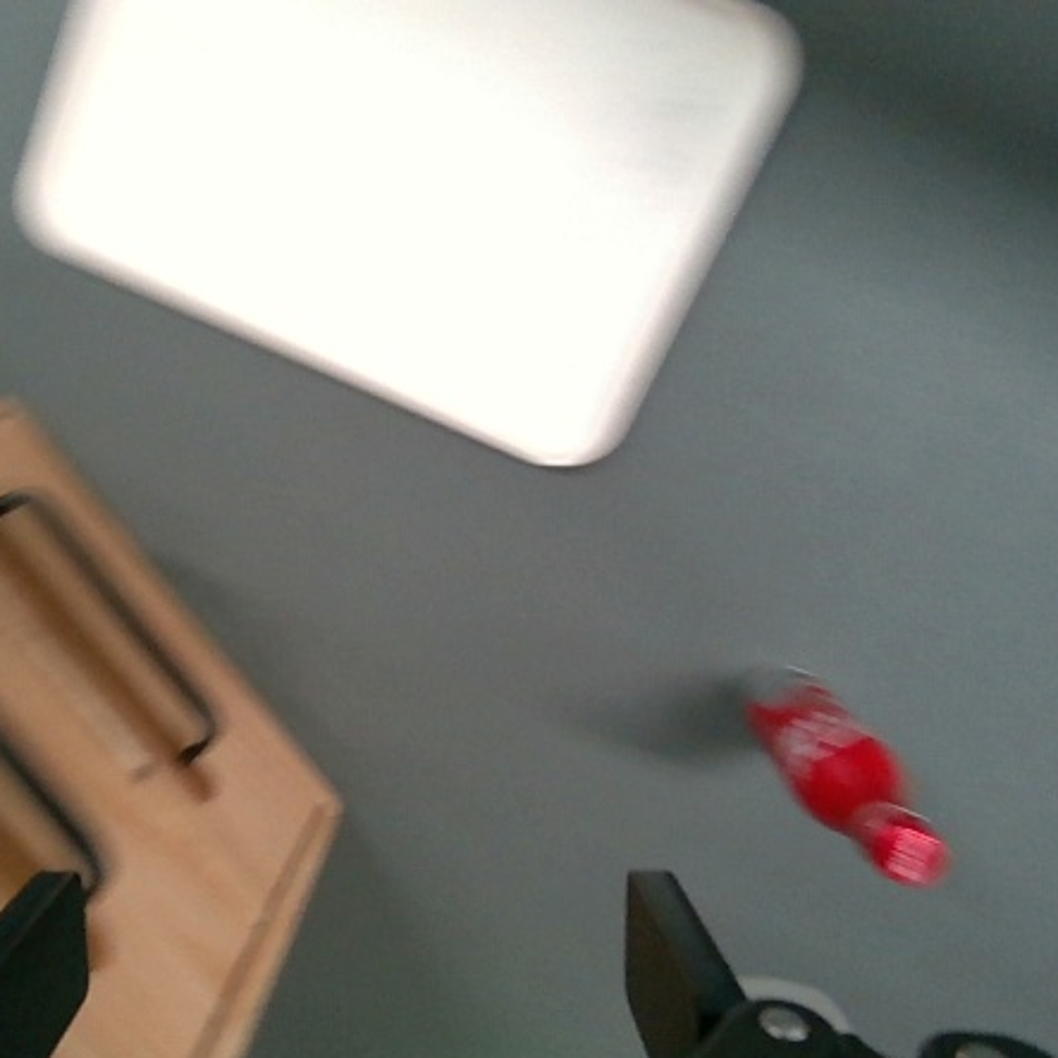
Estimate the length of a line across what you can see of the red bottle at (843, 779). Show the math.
Real size ≈ 5.0 cm
Edge pixels: (810, 813), (880, 743)
Apparent size = √((880 - 810)² + (813 - 743)²) = 99 px
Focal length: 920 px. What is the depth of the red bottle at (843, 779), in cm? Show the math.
Distance = focal length × real size / apparent size = 920 × 5.0 / 99 = 46.5 cm
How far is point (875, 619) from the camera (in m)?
0.56
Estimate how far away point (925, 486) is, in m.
0.55
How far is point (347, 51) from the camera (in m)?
0.53
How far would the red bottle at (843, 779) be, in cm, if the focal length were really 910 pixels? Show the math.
Distance = focal length × real size / apparent size = 910 × 5.0 / 99 = 46.0 cm
